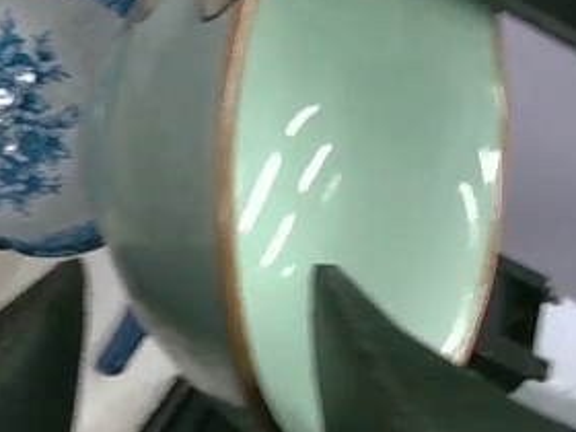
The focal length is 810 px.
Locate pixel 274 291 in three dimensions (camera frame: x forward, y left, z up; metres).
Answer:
(0.169, 0.003, -0.015)

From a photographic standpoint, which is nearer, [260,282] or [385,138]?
[260,282]

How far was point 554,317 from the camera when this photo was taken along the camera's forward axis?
422mm

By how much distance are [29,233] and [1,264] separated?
0.286 ft

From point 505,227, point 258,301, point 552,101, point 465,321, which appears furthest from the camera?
point 505,227

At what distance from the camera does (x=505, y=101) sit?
0.654 feet

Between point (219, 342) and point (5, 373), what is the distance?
0.109ft

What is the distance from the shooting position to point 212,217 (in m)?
0.11

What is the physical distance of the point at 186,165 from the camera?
11.3cm

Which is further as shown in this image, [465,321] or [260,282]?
[465,321]

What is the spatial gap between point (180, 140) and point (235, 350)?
1.22 inches

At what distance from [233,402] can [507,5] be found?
0.363ft

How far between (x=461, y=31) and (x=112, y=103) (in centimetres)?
9.2

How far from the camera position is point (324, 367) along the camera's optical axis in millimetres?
128

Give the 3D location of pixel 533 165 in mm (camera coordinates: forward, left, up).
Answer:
(710, -211, 44)

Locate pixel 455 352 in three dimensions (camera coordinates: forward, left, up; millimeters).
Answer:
(185, -37, -30)

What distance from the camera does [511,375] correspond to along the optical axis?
1.274 ft

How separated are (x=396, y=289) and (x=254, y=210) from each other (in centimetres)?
4.0

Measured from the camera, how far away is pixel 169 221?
0.12 metres

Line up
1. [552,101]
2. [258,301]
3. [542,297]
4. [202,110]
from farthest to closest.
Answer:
[552,101] → [542,297] → [258,301] → [202,110]

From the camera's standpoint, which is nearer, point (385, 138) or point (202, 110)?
point (202, 110)

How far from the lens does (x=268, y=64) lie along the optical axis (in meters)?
0.16

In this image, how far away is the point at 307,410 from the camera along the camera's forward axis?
0.14 m
